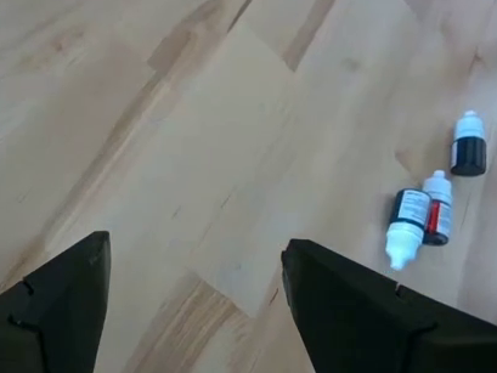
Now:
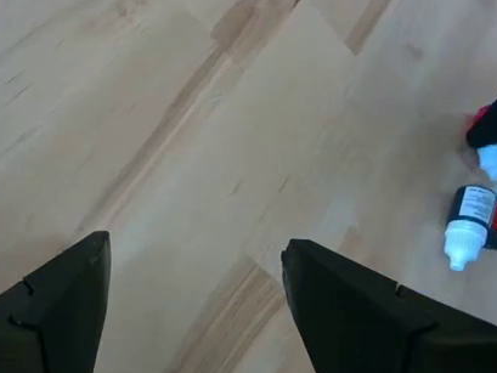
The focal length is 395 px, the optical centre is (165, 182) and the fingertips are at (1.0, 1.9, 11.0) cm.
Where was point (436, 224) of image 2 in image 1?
[378, 225]
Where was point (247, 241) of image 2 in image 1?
[191, 256]
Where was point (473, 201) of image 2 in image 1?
[410, 203]
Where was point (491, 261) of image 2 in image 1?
[428, 260]
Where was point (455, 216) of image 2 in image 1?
[394, 219]
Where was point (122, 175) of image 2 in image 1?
[64, 203]
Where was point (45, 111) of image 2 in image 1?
out of view
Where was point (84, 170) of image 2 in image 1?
[27, 201]
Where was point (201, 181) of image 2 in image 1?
[143, 204]
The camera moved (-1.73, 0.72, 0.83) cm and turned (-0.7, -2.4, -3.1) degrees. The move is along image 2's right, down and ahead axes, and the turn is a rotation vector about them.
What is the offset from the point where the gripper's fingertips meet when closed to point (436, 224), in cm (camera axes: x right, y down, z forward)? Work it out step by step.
In image 1: (378, 225)
Lens distortion: small
Corrected for the turn = (378, 225) rotated by (0.7, 2.4, 3.1) degrees = (397, 233)
Shift in x = 397 - 436 = -39 px
Pixels from centre = 397 - 165 = 232 px
Depth = (focal length × move right - pixels from centre × move ahead) / shift = (395 × (-1.73) - 232 × 0.83) / (-39) = (-683.35 - 192.56) / (-39) = -875.91 / (-39) = 22.5 cm
Right of the camera ≈ 15.7 cm
Down from the camera ≈ 2.4 cm
From the fingertips = (right, down, depth) - fingertips = (15.7, 2.4, 22.5) - (1.0, 1.9, 11.0) = (14.7, 0.5, 11.5) cm
Between the fingers? no
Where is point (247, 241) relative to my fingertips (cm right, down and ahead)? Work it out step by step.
In image 1: (191, 256)
Lens distortion: small
Corrected for the turn = (191, 256) rotated by (0.7, 2.4, 3.1) degrees = (204, 253)
Shift in x = 204 - 247 = -43 px
Pixels from centre = 204 - 165 = 39 px
Depth = (focal length × move right - pixels from centre × move ahead) / shift = (395 × (-1.73) - 39 × 0.83) / (-43) = (-683.35 - 32.37) / (-43) = -715.72 / (-43) = 16.6 cm
Right of the camera = (x - centre x) × depth / focal length = (247 - 165) × 16.6 / 395 = 3.4 cm
Down from the camera = (y - centre y) × depth / focal length = (241 - 182) × 16.6 / 395 = 2.5 cm
From the fingertips = (right, down, depth) - fingertips = (3.4, 2.5, 16.6) - (1.0, 1.9, 11.0) = (2.4, 0.6, 5.6) cm
Between the fingers? no
